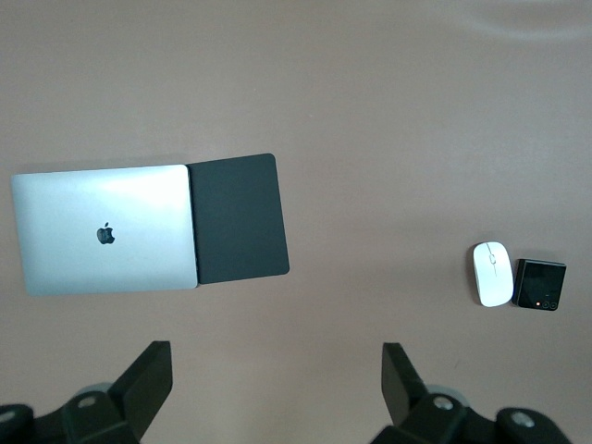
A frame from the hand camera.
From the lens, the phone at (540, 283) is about 62cm away.
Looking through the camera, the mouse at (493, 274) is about 60cm away.
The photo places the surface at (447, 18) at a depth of 58cm.
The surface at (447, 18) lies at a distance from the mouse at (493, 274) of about 43cm.
